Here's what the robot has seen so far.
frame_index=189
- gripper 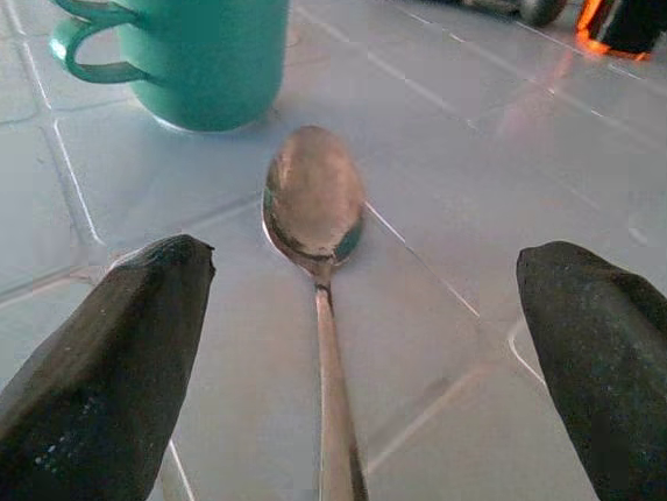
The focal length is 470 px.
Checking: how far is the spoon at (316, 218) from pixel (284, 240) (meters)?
0.014

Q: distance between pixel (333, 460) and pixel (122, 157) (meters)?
0.158

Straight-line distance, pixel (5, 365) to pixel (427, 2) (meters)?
0.477

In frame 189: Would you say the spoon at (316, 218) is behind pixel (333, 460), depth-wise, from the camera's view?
yes

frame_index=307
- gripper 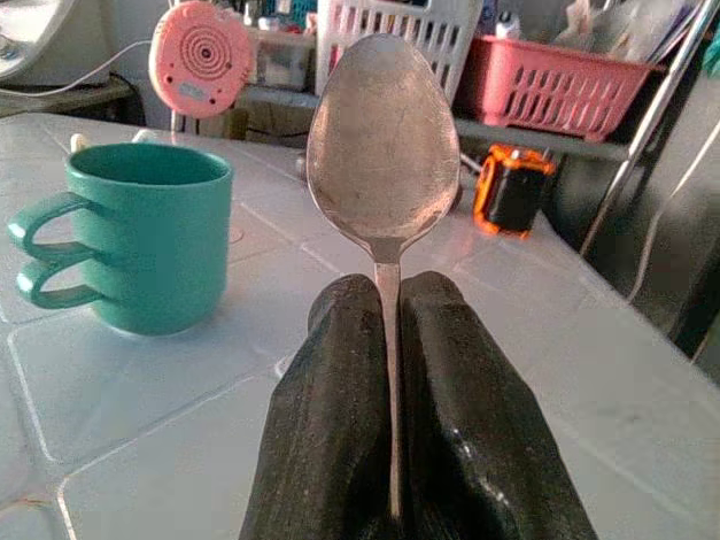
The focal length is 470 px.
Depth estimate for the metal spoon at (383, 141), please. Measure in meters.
0.122

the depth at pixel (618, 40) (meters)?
0.699

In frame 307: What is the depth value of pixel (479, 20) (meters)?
0.660

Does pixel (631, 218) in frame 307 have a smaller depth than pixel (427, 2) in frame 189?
no

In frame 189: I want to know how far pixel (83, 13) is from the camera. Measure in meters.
0.172

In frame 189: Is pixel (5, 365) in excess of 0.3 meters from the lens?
no

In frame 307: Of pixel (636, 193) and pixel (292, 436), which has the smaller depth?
pixel (292, 436)

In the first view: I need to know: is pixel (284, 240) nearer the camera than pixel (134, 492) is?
no

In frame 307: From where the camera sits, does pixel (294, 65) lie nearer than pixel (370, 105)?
no

